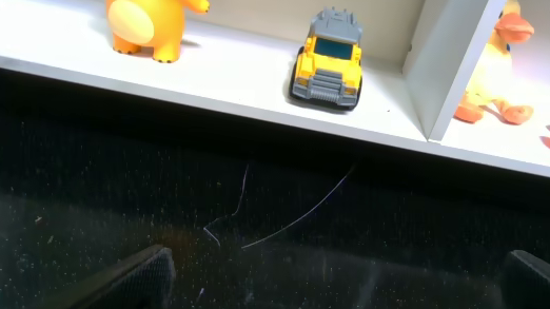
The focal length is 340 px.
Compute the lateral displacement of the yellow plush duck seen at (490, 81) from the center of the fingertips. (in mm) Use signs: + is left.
-158
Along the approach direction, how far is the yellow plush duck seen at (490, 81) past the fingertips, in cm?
29
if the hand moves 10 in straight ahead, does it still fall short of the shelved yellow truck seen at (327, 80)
no
